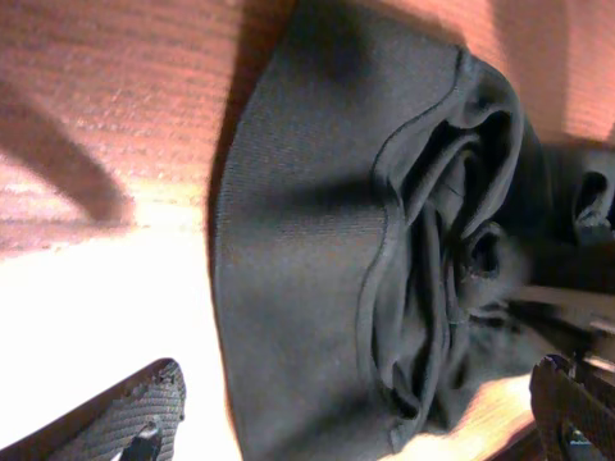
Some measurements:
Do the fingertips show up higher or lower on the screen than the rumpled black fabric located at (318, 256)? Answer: Lower.
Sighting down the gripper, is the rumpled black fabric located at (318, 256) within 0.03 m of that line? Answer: Yes.
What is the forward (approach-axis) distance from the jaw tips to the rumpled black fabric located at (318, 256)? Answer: Around 2.5 in.
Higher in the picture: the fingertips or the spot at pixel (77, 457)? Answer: The fingertips.
